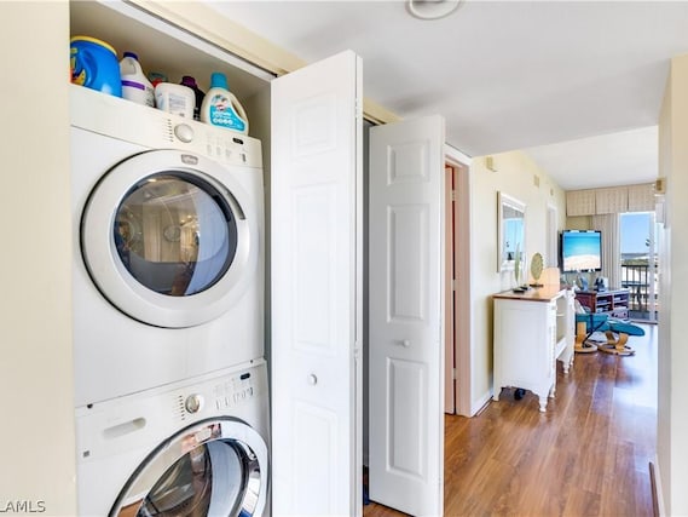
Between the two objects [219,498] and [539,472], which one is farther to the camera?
[539,472]

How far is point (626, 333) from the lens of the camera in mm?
4500

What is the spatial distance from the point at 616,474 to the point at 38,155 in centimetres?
293

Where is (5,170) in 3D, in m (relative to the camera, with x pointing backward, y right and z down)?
(-0.49, -0.47, -0.12)

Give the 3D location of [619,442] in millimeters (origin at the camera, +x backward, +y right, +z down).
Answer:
(-2427, 1890, 1261)

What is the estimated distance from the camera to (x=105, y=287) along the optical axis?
3.06 ft

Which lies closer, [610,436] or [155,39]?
[155,39]

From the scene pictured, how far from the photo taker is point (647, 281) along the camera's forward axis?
6389mm

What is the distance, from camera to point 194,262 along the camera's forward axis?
46.6 inches

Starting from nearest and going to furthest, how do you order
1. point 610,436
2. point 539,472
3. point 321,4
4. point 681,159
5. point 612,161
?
point 321,4
point 681,159
point 539,472
point 610,436
point 612,161

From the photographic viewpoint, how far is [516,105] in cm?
191

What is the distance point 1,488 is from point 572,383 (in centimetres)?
428

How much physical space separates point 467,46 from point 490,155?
1897mm

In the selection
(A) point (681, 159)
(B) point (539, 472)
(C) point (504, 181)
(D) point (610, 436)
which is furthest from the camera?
(C) point (504, 181)

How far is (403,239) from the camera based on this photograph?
1766mm

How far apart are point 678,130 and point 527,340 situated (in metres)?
1.99

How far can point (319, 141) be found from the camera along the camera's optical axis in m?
1.18

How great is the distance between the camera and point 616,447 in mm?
2365

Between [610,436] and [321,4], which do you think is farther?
[610,436]

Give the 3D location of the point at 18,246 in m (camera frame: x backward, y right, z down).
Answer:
(-0.51, -0.46, -0.02)

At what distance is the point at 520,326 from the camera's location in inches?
119

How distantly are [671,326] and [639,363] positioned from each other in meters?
3.53

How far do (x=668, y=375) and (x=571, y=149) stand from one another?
3241mm
